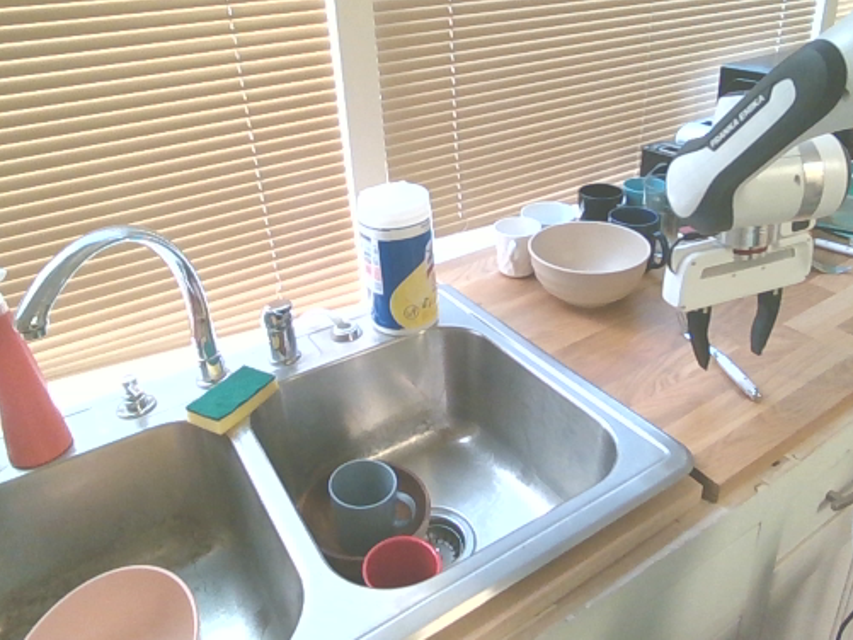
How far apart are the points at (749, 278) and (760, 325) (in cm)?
9.0
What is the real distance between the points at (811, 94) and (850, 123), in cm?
4.0
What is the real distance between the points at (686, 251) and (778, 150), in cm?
24.1
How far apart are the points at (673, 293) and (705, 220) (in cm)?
16.1
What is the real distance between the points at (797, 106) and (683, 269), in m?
0.294
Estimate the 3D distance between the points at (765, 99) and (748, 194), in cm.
11.8
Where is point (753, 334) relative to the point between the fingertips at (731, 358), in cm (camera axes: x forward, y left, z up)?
0.8, -3.3, 3.0
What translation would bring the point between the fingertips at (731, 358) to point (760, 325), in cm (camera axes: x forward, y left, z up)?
-0.7, -3.4, 4.3
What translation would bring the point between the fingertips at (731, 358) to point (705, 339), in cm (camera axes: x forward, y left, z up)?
-3.8, 4.9, 3.1
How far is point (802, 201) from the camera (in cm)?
66.2
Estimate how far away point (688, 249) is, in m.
0.795
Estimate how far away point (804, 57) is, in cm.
52.2
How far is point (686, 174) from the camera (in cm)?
66.7
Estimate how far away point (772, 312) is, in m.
0.858
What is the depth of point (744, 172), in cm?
60.3
